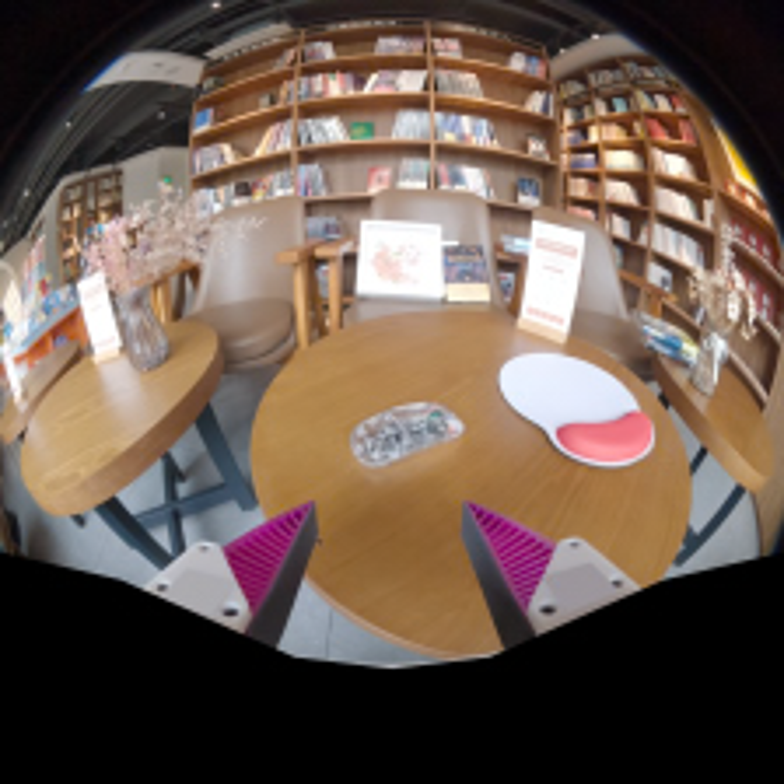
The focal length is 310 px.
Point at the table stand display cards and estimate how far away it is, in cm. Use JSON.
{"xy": [404, 257], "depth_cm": 100.1}
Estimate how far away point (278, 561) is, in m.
0.096
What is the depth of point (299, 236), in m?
1.020
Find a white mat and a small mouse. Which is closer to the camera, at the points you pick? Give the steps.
White mat: at (572, 397), depth: about 37.7 cm
Small mouse: at (404, 435), depth: about 29.3 cm
Compare the depths: 29.3 < 37.7
Closer: small mouse
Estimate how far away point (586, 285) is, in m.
1.055
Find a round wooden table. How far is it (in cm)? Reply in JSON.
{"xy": [421, 526], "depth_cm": 22.9}
